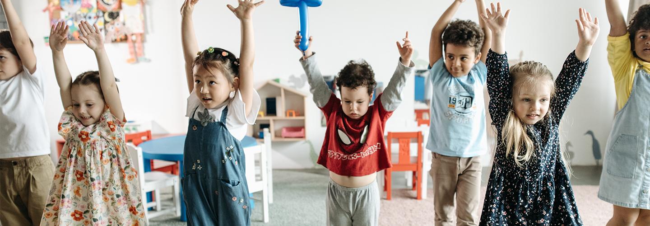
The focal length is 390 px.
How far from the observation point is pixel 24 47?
1.53 m

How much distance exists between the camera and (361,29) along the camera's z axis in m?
3.26

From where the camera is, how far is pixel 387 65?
3.30 meters

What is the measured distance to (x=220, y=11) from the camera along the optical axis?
10.7 feet

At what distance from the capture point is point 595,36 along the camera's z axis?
1.19 meters

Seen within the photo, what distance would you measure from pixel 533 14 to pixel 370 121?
236cm

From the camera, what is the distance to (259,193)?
2.84 metres

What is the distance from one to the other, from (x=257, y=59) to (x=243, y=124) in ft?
6.54

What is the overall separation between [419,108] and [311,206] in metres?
1.36

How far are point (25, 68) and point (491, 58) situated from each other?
1774 millimetres

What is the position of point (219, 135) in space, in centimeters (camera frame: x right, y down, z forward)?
(-37, 8, 139)

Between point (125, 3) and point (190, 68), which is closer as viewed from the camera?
point (190, 68)

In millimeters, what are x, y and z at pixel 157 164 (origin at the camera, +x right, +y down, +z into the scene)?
(-1486, 459, 3506)

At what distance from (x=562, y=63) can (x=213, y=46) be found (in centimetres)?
285

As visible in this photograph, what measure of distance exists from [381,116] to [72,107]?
3.95 ft

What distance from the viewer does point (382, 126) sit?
5.13ft

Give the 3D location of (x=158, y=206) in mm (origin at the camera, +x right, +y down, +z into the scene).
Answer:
(-1045, 587, 2473)

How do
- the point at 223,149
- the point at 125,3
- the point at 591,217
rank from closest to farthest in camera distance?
the point at 223,149 < the point at 591,217 < the point at 125,3

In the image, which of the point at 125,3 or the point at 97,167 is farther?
the point at 125,3

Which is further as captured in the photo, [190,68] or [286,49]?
[286,49]

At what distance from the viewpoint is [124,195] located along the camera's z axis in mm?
1562

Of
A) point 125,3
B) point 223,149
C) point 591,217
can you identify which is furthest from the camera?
point 125,3

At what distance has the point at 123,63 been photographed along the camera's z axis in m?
3.34
